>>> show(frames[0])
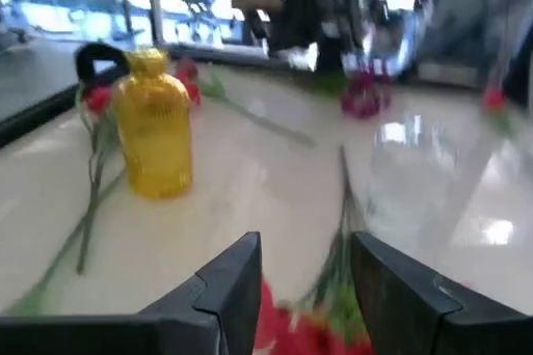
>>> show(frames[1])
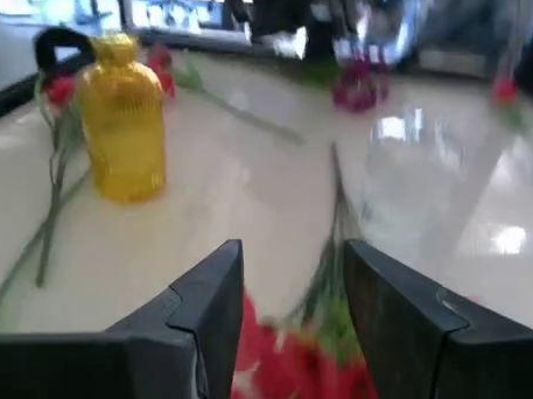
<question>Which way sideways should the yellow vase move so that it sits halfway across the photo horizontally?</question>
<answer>Right</answer>
